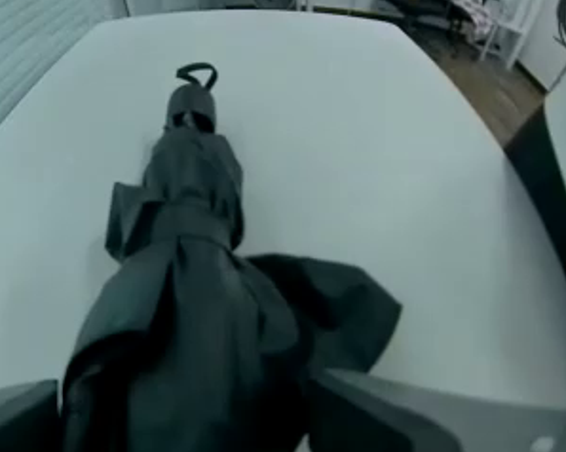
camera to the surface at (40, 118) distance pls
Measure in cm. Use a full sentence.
Looking through the camera, the surface at (40, 118) is about 26.6 cm away.
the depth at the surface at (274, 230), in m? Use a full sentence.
The distance between the lens and the surface at (274, 230) is 0.222 m.
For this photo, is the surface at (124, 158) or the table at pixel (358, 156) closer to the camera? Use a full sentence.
Looking at the surface at (124, 158) and the table at pixel (358, 156), the camera sits closer to the surface at (124, 158).
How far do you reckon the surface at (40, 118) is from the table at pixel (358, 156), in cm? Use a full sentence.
Going straight from the surface at (40, 118) to the table at pixel (358, 156) covers 37.8 cm.
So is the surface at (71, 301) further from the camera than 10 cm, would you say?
Yes.
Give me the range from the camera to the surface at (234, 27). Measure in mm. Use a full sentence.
From the viewpoint of this photo, the surface at (234, 27) is 468 mm away.
